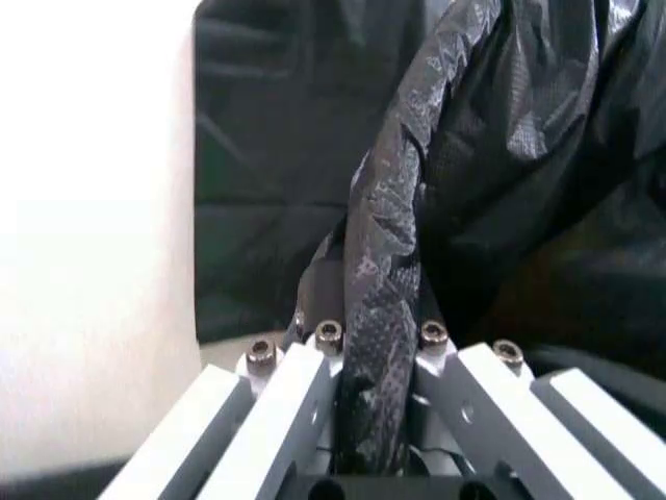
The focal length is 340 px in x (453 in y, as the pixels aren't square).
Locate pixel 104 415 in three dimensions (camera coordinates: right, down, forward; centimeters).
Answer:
(-25.3, 13.7, 37.2)

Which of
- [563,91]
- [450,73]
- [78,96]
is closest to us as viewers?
[450,73]

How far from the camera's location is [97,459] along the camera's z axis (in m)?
0.387

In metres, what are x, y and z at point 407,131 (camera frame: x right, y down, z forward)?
(0.026, -0.031, 0.116)

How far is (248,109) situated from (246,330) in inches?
6.80

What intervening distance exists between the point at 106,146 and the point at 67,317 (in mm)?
138

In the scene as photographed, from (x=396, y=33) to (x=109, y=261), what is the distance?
330 millimetres

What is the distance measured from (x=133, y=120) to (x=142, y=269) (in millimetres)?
110

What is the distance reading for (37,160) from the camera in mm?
283

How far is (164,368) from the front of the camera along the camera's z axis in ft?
1.240

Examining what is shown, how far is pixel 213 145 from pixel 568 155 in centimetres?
27.2

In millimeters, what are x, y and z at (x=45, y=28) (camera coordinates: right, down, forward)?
(-223, -130, 260)

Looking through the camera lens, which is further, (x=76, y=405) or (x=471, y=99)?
(x=76, y=405)

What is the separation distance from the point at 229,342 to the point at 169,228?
108 mm

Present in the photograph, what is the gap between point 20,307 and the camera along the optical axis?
313mm

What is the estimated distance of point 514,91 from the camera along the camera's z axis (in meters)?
0.149

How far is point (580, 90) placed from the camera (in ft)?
0.509

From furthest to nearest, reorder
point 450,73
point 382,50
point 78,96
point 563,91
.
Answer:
1. point 382,50
2. point 78,96
3. point 563,91
4. point 450,73

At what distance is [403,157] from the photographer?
0.369 feet

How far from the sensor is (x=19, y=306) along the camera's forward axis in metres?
0.312

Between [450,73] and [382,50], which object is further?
[382,50]

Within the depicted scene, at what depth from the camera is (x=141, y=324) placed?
0.355 metres

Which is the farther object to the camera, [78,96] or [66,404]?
[66,404]
